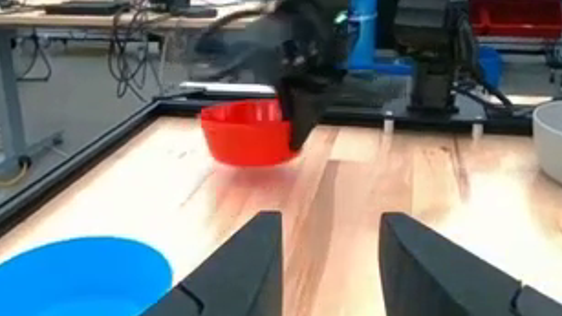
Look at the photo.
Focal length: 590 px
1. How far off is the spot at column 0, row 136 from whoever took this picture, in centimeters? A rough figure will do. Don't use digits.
three hundred twenty-six centimetres
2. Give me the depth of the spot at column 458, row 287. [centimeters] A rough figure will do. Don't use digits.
seven centimetres
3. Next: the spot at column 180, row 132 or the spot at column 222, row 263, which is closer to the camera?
the spot at column 222, row 263
